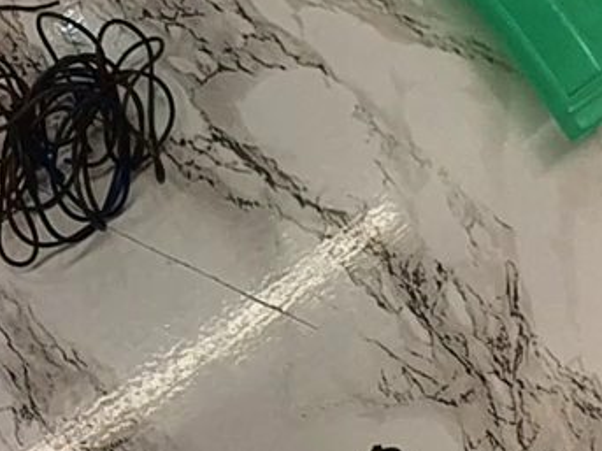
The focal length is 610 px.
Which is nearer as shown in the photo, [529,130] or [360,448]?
[360,448]

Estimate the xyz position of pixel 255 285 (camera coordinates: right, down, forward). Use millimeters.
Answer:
(-16, 21, 212)

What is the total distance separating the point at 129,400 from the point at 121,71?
123mm

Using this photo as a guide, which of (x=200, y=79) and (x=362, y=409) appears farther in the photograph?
(x=200, y=79)

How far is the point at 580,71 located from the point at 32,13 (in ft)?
0.73

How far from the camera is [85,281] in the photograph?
204mm

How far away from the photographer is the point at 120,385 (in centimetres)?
19.7

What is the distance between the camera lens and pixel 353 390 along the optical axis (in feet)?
0.68

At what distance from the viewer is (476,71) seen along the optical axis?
24.8 centimetres

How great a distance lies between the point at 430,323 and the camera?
0.22m

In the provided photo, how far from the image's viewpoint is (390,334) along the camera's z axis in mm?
214

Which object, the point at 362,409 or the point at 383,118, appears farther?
the point at 383,118

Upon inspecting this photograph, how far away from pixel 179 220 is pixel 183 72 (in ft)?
0.20

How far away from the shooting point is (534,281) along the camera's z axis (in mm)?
227

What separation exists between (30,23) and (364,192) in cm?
15.5

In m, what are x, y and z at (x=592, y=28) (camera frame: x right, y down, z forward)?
(0.144, -0.091, 0.261)

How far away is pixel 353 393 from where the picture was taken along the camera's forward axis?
0.21 m

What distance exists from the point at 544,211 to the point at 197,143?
0.14 m

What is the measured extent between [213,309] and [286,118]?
0.08 m

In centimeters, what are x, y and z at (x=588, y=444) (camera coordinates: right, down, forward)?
(11.5, 8.7, 21.3)

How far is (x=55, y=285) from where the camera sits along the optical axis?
7.97 inches
